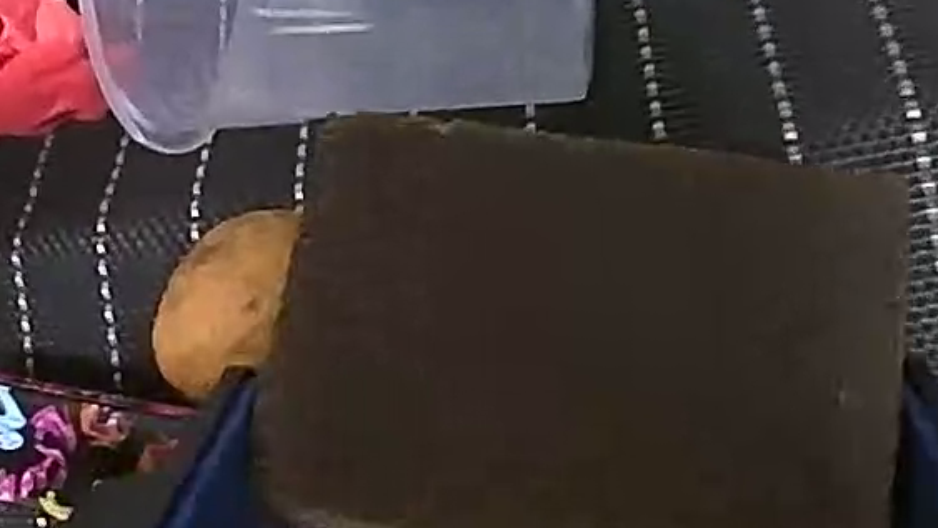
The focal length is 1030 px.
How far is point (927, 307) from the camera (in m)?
0.150
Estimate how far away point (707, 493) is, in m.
0.102
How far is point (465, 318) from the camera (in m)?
0.111
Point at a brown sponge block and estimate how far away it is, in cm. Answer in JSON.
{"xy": [580, 350], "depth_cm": 10.8}
